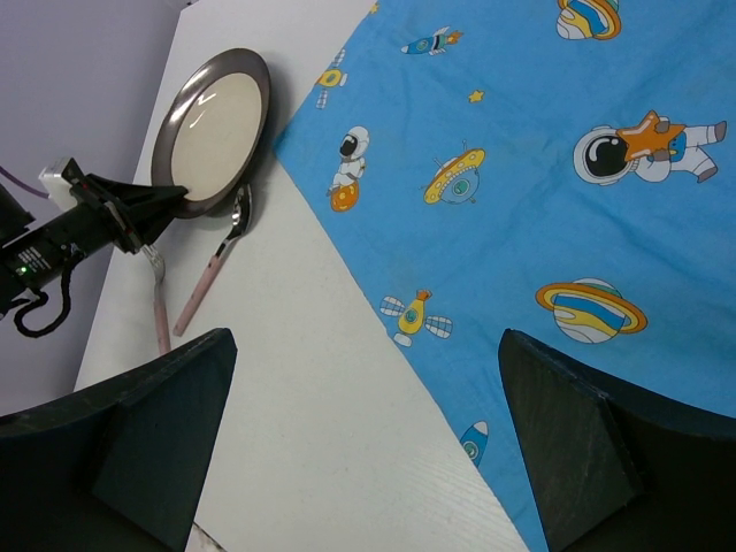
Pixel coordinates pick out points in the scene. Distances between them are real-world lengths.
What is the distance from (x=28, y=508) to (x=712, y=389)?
27.3 cm

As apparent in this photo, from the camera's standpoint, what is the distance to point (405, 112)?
39.9cm

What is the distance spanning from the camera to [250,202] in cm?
49.9

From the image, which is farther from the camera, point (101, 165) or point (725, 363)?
point (101, 165)

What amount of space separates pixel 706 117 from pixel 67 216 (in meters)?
0.588

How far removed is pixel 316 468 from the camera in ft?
1.219

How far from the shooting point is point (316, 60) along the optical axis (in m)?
0.504

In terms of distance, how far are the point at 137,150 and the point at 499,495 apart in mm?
793

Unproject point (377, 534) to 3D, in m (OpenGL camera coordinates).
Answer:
(0.010, -0.186, -0.322)

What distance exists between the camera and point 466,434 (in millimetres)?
298

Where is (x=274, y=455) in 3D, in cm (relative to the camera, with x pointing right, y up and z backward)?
(-8.1, -16.3, -40.6)

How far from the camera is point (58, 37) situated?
2.265 feet

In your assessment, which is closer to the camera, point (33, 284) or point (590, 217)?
point (590, 217)

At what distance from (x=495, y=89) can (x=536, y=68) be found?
3.2 centimetres

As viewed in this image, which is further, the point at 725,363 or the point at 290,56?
the point at 290,56

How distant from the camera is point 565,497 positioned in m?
0.098

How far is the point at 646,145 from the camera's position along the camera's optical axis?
26.7cm

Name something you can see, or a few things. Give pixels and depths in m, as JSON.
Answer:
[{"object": "blue astronaut-print cloth", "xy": [518, 207], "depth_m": 0.310}, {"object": "pink-handled spoon", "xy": [214, 268], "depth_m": 0.528}, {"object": "pink-handled fork", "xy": [159, 306], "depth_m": 0.590}]
